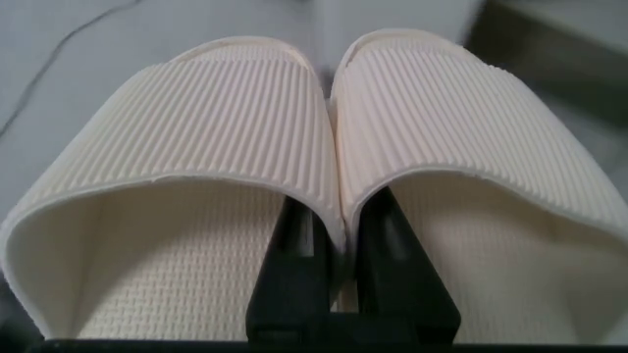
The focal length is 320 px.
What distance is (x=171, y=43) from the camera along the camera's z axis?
0.949 m

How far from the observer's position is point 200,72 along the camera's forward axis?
12.5 cm

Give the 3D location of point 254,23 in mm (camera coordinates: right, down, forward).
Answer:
(-169, -457, 951)

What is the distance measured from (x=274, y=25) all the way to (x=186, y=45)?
264 mm

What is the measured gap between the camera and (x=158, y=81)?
0.120 meters

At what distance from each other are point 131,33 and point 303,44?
0.548 metres

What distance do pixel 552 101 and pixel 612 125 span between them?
0.098 m

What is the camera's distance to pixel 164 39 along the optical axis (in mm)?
960

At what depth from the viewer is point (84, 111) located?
93.1 cm

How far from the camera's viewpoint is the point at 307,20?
0.935 m

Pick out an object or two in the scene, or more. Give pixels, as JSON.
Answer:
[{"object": "cream slippers", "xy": [235, 127]}]

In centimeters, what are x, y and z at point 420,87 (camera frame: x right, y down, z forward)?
(4.0, -3.2, 11.6)

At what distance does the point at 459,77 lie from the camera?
0.402 ft

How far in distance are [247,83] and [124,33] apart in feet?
3.655

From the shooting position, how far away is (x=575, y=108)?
1.878 ft
